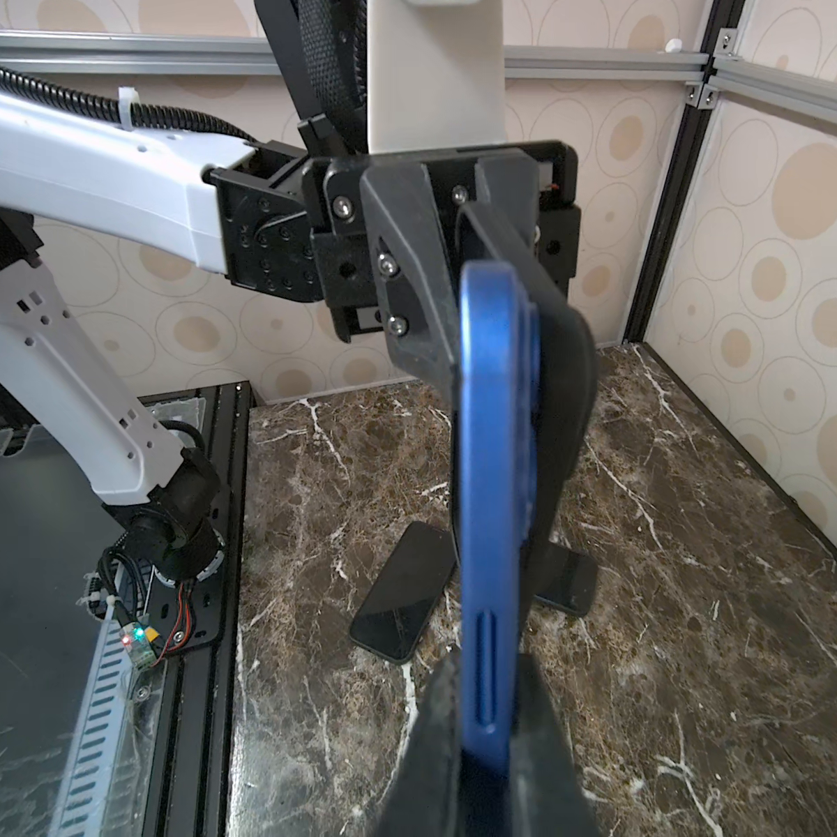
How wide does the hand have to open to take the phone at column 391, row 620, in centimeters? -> 7.2
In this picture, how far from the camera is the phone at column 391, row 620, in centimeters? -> 50.1
